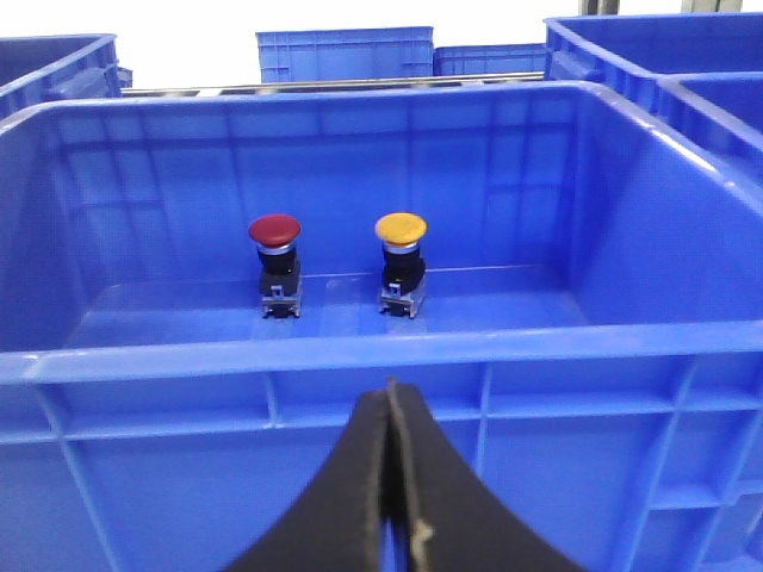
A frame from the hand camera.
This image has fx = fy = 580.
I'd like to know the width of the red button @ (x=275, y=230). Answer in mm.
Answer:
about 38 mm
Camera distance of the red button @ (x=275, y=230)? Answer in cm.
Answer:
about 42.4 cm
